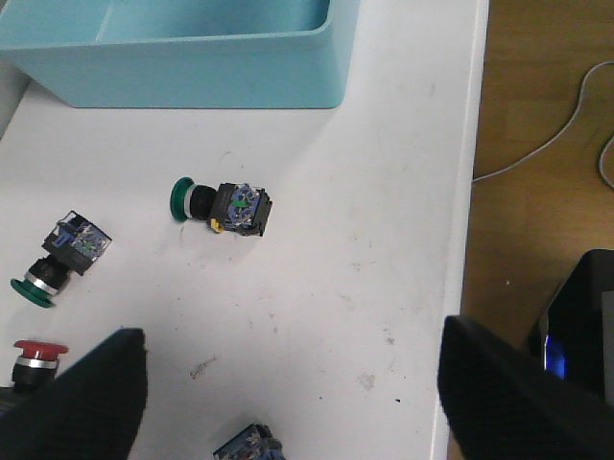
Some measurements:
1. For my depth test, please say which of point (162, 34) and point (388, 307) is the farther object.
Point (162, 34).
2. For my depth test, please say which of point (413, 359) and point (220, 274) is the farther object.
Point (220, 274).
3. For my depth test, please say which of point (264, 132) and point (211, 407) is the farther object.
Point (264, 132).
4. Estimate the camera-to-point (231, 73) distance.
0.375 m.
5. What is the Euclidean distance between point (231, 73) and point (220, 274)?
0.161 m.
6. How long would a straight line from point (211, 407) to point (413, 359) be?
0.146 m.
